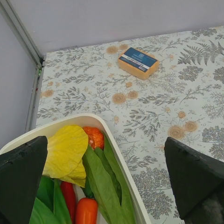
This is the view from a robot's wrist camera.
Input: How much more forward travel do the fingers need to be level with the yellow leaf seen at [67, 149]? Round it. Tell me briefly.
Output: Still 0.13 meters.
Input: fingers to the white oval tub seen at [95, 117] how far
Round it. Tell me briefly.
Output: Around 0.31 meters, I'd say.
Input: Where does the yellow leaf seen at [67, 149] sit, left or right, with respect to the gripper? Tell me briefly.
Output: Left, that's it.
